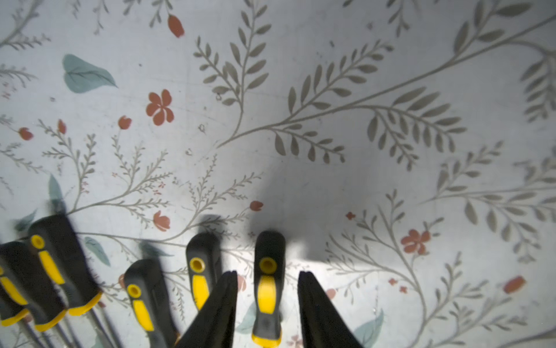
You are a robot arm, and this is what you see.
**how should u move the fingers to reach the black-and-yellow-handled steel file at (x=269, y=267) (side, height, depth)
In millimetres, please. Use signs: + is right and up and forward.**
(-1, 8, 1)

